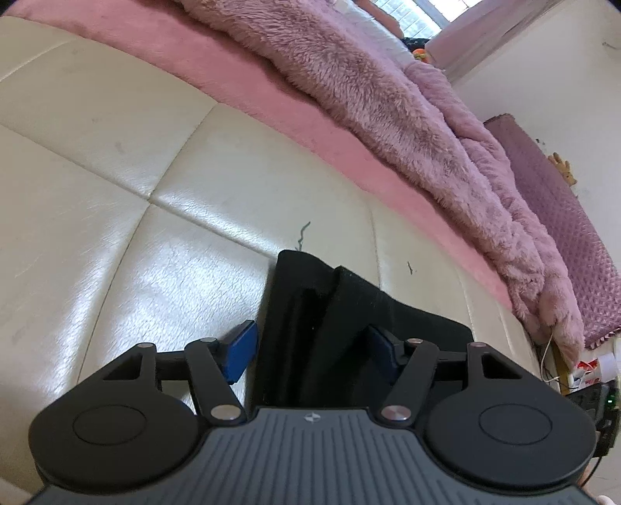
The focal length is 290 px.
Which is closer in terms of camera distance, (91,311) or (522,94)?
(91,311)

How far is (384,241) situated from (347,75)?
206mm

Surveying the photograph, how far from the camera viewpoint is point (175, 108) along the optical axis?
0.198 metres

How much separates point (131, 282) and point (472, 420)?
14.8 centimetres

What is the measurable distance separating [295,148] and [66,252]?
0.230 metres

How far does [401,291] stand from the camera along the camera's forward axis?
269mm

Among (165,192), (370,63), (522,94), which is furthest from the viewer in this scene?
(522,94)

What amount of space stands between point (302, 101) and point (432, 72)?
153.1cm

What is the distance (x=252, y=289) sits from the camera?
0.554 ft

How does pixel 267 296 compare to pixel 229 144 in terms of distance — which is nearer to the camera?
pixel 267 296

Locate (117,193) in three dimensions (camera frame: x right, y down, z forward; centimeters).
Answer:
(-11.2, -3.9, 13.7)

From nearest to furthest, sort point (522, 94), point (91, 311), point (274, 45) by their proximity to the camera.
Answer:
point (91, 311) < point (274, 45) < point (522, 94)

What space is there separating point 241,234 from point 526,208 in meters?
0.968

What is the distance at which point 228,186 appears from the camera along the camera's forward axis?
0.196 m

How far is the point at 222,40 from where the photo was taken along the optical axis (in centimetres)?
24.6

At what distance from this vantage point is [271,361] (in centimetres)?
14.0

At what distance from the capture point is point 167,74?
0.702 feet

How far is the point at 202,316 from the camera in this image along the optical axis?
5.59 inches

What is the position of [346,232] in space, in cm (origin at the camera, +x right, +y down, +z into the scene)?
(3.1, -2.5, 25.9)

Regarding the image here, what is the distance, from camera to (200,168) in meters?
0.187

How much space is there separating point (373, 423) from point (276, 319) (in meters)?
0.100

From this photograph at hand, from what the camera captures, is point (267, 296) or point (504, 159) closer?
point (267, 296)

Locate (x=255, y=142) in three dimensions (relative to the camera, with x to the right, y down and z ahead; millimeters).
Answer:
(-50, -106, 243)
